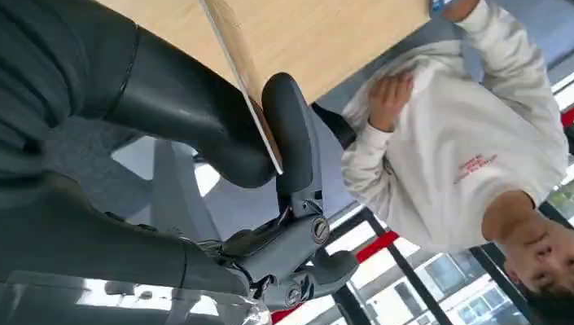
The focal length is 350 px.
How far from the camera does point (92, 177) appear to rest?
1566mm

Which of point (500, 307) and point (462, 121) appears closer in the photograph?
point (462, 121)

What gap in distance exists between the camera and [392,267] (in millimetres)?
3186

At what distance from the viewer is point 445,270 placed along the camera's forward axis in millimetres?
3010

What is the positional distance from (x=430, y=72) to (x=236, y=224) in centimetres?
199.6

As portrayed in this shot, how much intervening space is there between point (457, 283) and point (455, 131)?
2.58 metres

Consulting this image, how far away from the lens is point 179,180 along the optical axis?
1.40 m

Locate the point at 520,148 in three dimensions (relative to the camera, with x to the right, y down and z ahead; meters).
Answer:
(0.559, -0.033, 0.822)

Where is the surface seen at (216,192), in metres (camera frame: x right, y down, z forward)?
(-0.426, 0.186, 2.164)

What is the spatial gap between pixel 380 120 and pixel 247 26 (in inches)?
20.29

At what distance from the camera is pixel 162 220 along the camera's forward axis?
132.9 cm

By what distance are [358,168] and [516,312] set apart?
8.555 ft

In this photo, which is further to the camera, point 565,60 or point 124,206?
point 565,60

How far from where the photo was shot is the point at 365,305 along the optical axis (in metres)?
3.13

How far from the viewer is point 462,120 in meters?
0.85

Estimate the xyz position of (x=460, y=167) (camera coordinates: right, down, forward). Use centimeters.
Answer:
(42.4, 1.2, 84.6)

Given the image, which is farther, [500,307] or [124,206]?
[500,307]

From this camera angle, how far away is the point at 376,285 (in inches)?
124.98

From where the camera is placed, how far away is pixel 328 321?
3.22 m

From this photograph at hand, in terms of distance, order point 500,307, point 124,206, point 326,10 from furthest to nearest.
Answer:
point 500,307 > point 124,206 > point 326,10

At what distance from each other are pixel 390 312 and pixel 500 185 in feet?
8.51

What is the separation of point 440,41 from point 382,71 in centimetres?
17.9

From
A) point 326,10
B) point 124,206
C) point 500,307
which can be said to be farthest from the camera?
point 500,307
